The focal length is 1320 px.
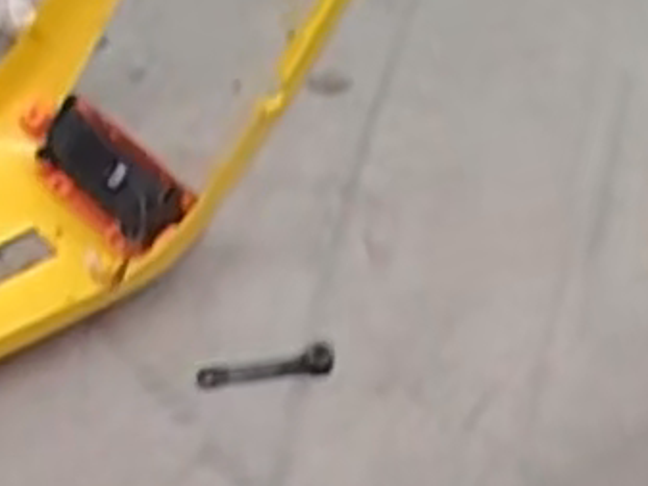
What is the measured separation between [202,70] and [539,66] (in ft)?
1.229

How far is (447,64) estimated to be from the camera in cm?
147.5

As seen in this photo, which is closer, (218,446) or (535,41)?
(218,446)

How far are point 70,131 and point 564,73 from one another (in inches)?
22.14

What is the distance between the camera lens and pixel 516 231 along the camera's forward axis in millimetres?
1343

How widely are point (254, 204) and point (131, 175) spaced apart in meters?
0.153

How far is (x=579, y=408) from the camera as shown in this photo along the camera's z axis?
1187mm

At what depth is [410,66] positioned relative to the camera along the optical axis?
1.491 m

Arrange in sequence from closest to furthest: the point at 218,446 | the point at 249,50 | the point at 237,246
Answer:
1. the point at 218,446
2. the point at 237,246
3. the point at 249,50

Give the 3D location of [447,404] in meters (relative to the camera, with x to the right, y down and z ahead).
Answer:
(0.107, 0.142, 1.178)

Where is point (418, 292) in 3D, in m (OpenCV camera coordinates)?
(0.088, 0.047, 1.263)

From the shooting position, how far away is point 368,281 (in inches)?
49.87

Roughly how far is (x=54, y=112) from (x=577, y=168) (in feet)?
1.793

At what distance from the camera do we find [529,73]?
1.497 m

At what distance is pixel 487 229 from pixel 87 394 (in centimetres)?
44.4

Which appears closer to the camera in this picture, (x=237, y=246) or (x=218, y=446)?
(x=218, y=446)

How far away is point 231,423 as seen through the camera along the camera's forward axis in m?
1.146

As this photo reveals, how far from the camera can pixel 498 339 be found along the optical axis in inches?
48.08

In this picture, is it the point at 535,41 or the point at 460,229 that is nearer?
the point at 460,229

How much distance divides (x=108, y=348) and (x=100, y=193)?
176 millimetres

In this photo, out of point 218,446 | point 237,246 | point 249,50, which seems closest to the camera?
point 218,446

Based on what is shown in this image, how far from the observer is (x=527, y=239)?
1.338 meters

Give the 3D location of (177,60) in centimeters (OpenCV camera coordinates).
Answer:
(-16.2, -20.3, 145.9)
